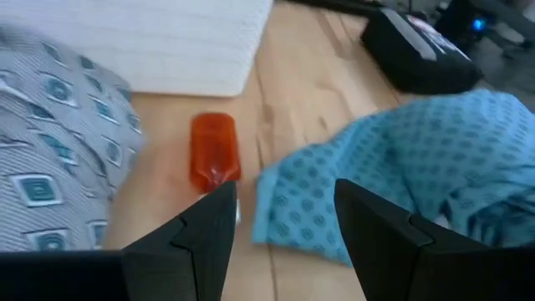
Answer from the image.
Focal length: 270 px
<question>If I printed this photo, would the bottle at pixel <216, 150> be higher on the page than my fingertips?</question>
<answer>Yes.</answer>
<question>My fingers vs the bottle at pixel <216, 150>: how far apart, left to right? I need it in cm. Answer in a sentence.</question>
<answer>To line the gripper up with the bottle at pixel <216, 150>, it needs to move 5.3 cm left.</answer>
